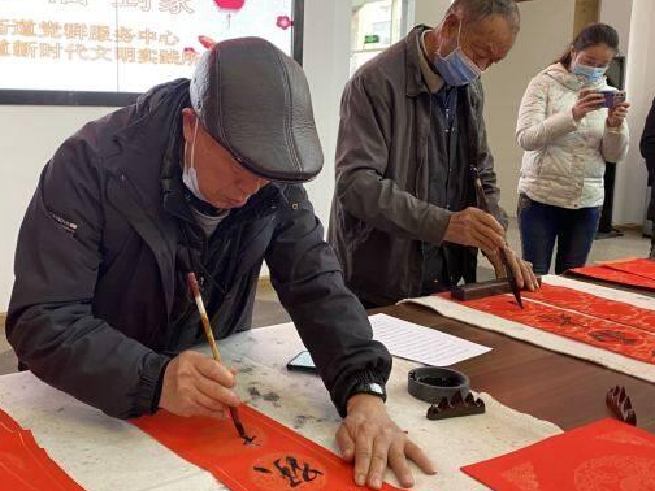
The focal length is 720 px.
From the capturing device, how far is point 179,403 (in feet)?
3.23

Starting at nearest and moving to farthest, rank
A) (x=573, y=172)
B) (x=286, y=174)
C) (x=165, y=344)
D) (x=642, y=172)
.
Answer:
(x=286, y=174) < (x=165, y=344) < (x=573, y=172) < (x=642, y=172)

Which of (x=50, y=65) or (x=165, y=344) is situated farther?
(x=50, y=65)

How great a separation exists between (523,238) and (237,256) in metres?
2.32

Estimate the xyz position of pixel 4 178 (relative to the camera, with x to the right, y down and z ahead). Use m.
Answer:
(-1.60, -0.33, 3.45)

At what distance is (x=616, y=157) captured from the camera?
3.14 metres

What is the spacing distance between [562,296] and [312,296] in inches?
33.8

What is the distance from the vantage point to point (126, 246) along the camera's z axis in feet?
3.75

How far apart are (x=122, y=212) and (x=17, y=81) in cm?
266

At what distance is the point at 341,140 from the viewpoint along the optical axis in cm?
199

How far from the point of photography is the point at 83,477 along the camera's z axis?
2.92ft

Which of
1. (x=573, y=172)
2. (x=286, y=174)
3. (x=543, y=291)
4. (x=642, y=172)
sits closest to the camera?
(x=286, y=174)

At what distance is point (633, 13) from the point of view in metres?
6.37

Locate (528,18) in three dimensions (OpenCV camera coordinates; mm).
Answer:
(1947, -2208, 7059)

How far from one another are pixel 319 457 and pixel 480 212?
974mm

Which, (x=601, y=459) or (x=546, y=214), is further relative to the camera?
(x=546, y=214)

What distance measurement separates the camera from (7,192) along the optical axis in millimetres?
3474

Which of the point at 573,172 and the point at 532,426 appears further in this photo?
the point at 573,172

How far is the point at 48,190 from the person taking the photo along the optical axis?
3.60ft

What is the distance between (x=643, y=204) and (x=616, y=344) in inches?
233

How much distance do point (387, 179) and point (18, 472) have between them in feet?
4.04

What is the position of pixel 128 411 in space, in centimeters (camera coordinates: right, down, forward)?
(-28, 23, 100)

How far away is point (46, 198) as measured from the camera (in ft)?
3.57
